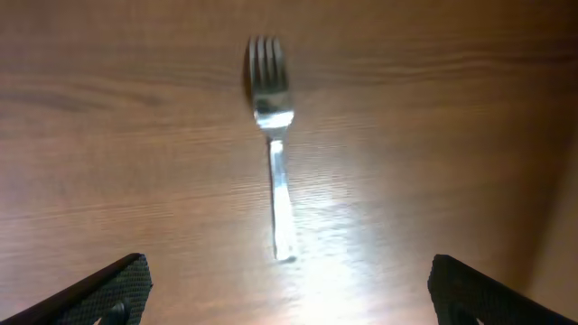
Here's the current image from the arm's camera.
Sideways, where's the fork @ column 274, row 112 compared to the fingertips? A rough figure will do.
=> 1 cm left
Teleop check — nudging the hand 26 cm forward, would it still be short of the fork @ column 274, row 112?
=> nope
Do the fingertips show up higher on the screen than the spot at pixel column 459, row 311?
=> yep
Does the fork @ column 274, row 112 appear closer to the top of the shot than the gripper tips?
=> yep
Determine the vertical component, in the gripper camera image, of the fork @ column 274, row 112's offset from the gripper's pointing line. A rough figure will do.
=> 2 cm up
